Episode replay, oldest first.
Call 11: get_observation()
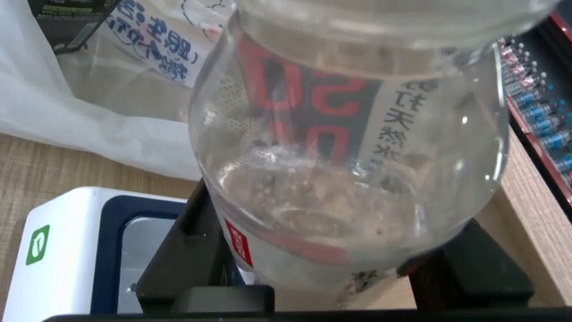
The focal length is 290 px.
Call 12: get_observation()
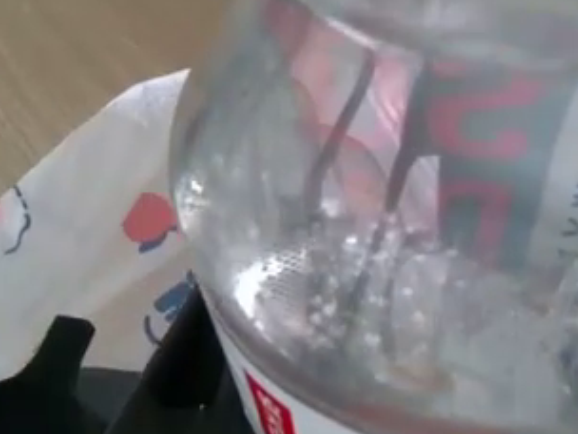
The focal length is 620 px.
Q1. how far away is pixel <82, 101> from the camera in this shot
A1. 0.377 m

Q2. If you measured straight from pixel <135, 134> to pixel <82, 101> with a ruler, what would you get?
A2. 0.111 m

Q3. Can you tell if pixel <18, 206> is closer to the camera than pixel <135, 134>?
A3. yes

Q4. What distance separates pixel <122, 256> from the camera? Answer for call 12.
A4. 0.263 m

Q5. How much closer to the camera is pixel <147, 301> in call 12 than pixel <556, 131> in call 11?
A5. 1.249 m

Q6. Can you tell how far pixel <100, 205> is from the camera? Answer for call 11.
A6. 0.142 m

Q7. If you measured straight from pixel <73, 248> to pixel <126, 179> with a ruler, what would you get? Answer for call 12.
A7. 0.040 m

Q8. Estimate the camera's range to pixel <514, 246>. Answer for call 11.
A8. 0.230 m

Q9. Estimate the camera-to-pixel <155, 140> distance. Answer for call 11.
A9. 0.217 m

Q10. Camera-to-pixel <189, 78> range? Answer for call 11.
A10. 0.329 m

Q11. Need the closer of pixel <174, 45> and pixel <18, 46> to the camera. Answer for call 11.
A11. pixel <18, 46>

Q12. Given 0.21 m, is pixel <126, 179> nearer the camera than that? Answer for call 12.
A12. no

